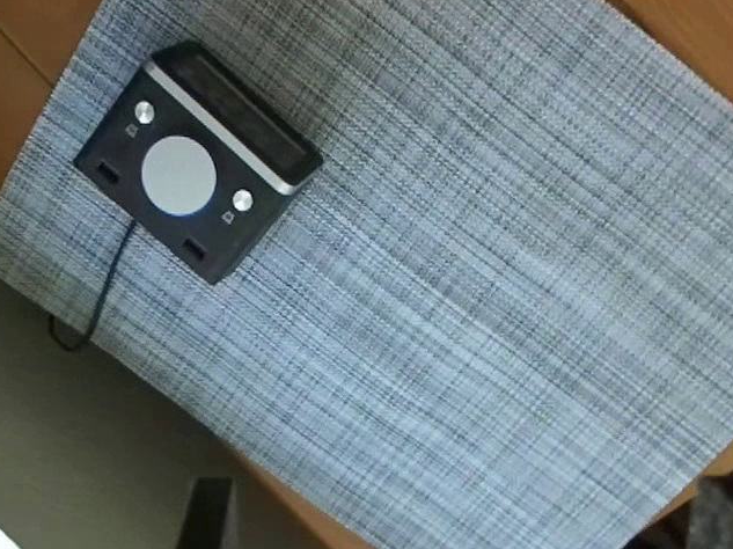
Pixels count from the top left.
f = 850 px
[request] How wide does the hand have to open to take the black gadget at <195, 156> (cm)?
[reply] 10.0
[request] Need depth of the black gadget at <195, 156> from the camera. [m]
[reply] 0.434
